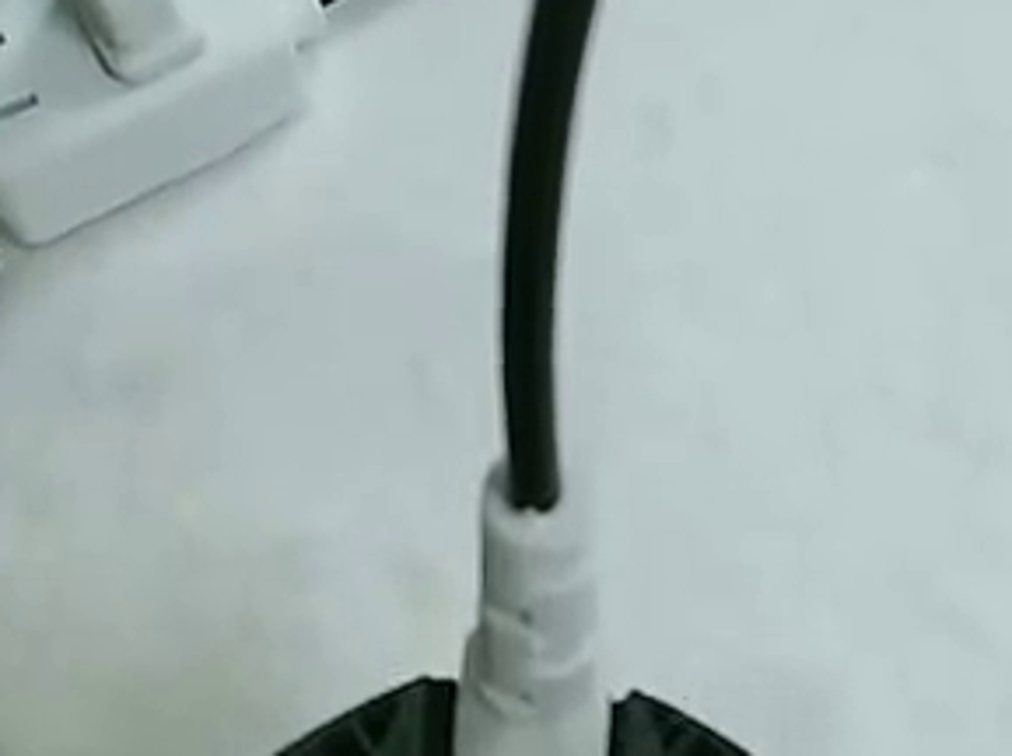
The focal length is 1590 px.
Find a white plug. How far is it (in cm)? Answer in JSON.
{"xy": [527, 705], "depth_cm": 12.1}
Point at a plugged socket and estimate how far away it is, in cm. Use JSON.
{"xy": [68, 145], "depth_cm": 21.7}
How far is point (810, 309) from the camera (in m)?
0.223
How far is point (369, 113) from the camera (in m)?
0.238
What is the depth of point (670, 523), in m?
0.214
